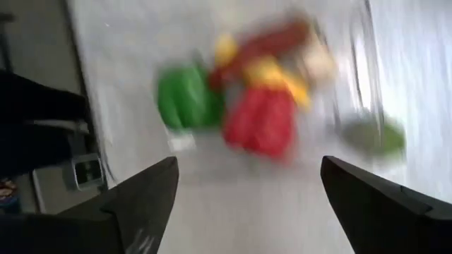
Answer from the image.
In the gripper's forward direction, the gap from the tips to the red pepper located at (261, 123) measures 94 mm.
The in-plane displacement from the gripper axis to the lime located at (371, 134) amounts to 148 mm to the right and 40 mm down.
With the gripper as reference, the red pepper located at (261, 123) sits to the right.
